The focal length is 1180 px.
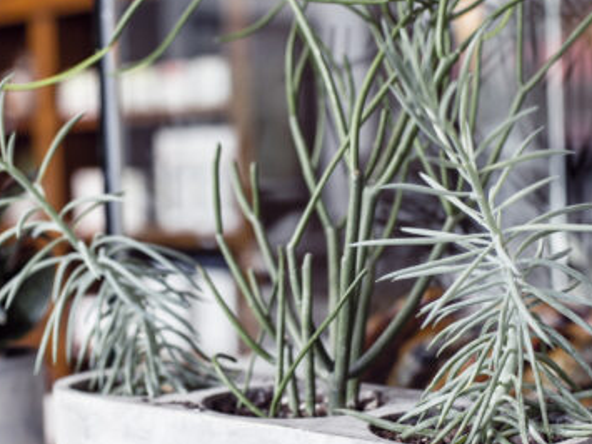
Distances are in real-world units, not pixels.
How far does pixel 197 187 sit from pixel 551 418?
1.16 meters

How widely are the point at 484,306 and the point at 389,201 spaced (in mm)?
301

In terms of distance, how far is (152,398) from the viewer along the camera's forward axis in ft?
2.20

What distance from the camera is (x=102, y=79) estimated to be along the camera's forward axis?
108cm

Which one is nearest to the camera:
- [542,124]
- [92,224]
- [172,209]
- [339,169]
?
[542,124]

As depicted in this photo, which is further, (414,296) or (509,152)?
(509,152)

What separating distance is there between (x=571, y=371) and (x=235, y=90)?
3.27 feet

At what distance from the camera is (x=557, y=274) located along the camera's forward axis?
0.86 metres

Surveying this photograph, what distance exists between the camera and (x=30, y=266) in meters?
0.69

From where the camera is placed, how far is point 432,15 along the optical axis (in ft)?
2.01

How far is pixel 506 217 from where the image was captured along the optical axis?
0.87m

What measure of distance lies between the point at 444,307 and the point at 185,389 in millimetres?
206

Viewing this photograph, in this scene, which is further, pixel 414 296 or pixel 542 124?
pixel 542 124

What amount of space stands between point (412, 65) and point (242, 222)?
0.63 metres

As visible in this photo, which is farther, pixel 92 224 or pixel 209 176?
pixel 92 224

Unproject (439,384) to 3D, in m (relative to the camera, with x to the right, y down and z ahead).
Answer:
(0.08, 0.09, 0.67)

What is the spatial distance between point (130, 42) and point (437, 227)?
0.54 meters

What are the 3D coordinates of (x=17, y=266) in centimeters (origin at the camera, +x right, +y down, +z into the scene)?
(-20, 3, 85)

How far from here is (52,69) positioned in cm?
395

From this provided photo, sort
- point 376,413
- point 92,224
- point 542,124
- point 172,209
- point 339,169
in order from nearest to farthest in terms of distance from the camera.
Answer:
point 376,413, point 542,124, point 339,169, point 172,209, point 92,224

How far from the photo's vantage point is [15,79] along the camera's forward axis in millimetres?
4231

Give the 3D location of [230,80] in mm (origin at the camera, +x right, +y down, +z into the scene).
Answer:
(-112, -242, 2017)

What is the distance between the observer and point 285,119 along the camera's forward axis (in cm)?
107
